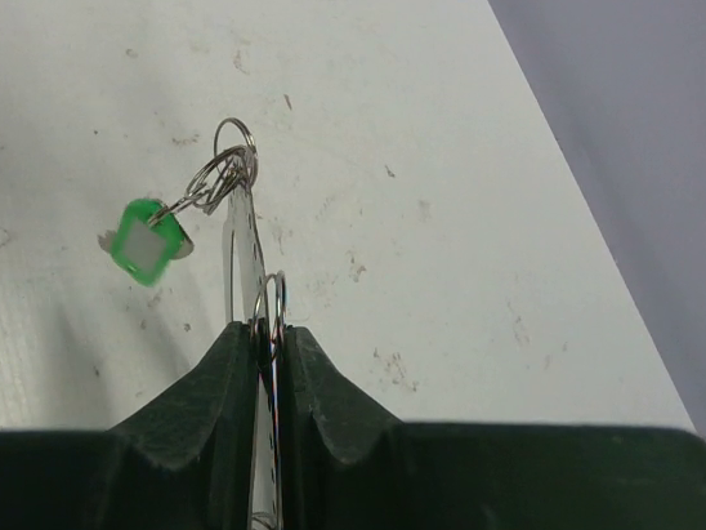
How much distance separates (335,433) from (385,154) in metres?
0.368

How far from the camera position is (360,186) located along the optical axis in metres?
0.395

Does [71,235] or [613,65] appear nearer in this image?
[71,235]

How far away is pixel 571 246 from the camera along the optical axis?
55.5cm

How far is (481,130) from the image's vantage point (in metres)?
0.533

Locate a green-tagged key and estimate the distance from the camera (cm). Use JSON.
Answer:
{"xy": [147, 246], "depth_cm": 17.5}

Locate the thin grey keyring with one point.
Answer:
(245, 252)

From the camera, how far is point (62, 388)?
22.2 centimetres

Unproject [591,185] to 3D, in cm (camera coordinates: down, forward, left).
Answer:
(-8.6, 63.9, -25.4)

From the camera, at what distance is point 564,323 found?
49.6 cm

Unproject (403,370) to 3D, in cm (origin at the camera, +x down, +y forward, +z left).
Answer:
(6.6, 35.4, -3.0)

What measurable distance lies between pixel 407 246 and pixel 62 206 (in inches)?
9.16

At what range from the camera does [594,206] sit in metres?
0.631

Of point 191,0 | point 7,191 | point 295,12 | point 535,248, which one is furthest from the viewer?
point 535,248

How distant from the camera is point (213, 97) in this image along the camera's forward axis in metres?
0.339

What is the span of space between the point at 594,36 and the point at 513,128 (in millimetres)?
154

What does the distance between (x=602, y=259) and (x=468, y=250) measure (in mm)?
209

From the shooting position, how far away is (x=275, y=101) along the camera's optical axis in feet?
1.223

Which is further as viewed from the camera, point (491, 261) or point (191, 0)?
point (491, 261)
